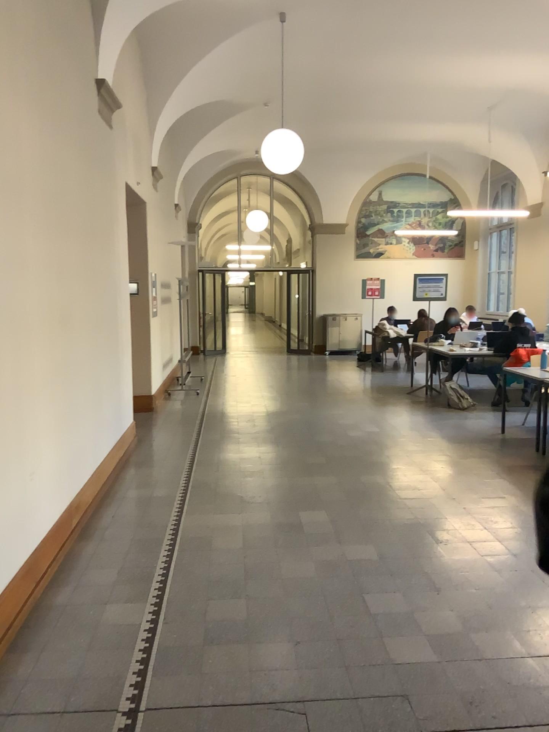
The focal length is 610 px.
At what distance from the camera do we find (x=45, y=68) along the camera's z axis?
11.3ft

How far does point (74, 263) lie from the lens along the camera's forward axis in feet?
13.1

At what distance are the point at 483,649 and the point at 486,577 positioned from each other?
2.29 ft

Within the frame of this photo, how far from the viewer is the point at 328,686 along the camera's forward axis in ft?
7.86

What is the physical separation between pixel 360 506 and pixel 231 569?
4.24 feet

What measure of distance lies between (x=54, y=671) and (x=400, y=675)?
1401mm

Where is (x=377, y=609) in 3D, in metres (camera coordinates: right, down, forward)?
(0.51, 1.22, 2.96)

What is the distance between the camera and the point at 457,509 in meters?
4.25

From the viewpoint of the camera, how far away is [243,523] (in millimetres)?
4055

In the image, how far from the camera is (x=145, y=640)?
2695 mm

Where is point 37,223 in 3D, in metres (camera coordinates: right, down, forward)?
(-1.24, -0.71, 3.19)

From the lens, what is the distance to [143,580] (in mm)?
3258

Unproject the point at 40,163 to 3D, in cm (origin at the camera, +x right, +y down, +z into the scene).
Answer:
(-125, -105, 326)

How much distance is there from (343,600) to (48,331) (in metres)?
2.12

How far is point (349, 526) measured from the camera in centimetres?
400

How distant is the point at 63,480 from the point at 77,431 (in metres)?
0.45

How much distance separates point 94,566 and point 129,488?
1.34 meters

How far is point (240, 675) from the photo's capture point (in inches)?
96.9
